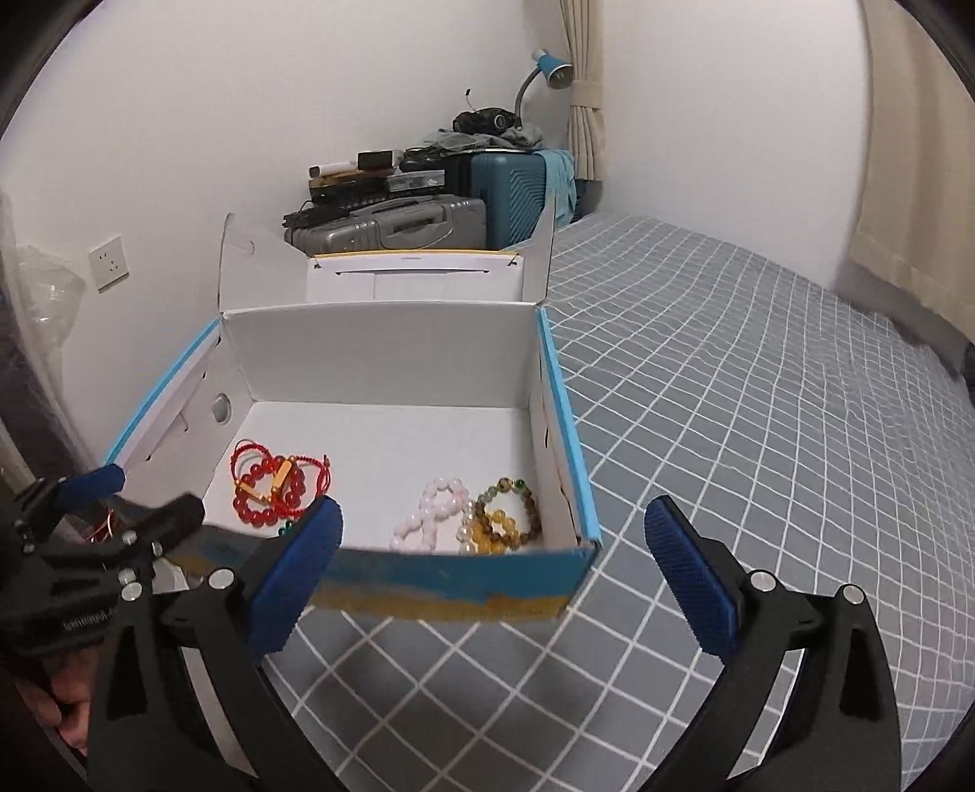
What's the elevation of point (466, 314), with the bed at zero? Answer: 115 millimetres
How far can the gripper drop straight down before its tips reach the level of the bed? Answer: 150 millimetres
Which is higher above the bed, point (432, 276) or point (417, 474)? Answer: point (432, 276)
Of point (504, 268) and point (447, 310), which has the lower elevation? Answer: point (504, 268)
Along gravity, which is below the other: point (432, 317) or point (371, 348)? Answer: point (371, 348)
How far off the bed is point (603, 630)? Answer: 0 millimetres
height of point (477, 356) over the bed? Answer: 70 millimetres
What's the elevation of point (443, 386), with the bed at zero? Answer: 33 millimetres
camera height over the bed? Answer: 257 millimetres
